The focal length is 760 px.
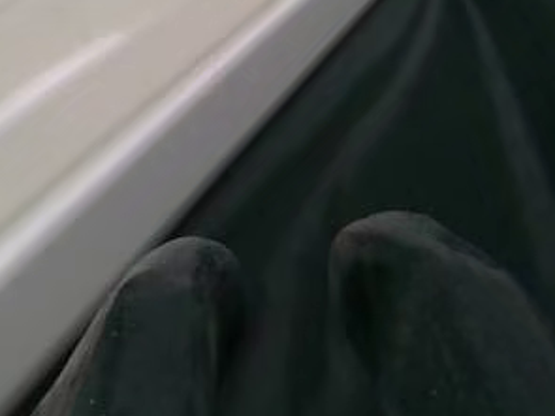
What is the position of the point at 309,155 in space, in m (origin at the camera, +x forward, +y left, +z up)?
(0.261, -0.011, 0.018)

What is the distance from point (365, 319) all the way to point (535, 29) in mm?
300

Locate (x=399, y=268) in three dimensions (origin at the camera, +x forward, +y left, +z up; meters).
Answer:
(0.082, -0.013, -0.006)

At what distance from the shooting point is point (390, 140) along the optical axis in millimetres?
262

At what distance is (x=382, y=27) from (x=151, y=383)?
31.9 cm

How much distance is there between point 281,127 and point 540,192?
9.4cm

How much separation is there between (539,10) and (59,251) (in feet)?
0.932

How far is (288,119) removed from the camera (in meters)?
0.284

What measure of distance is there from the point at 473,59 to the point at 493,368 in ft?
0.898

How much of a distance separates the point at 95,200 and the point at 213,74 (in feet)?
0.245

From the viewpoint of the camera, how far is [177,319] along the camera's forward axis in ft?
0.235

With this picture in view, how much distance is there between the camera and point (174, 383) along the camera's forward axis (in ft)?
0.212

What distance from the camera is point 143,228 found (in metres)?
0.217

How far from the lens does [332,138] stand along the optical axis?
27.1 centimetres

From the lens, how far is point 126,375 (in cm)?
6.6

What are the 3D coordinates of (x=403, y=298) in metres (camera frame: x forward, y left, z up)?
(0.079, -0.013, -0.009)

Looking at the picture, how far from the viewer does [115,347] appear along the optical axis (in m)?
0.069

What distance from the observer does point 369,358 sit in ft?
0.292
